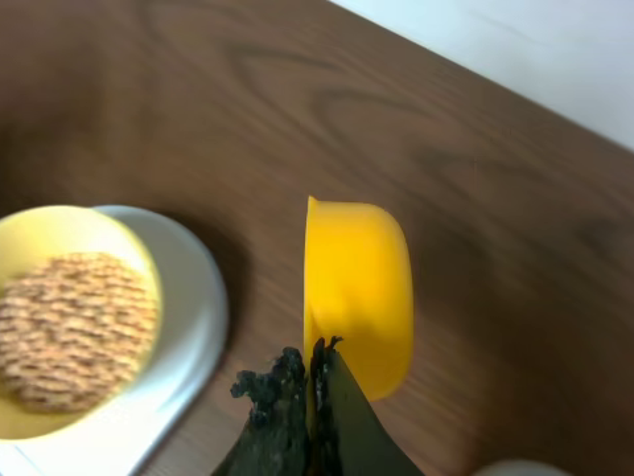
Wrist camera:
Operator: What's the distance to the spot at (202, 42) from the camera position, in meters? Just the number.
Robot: 0.382
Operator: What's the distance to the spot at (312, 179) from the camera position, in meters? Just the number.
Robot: 0.340
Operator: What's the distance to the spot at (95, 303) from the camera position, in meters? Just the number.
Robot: 0.245
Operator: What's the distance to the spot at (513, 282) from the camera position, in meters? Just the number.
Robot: 0.323
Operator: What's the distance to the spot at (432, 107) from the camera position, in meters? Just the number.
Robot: 0.374
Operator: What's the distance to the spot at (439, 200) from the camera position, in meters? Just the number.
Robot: 0.343
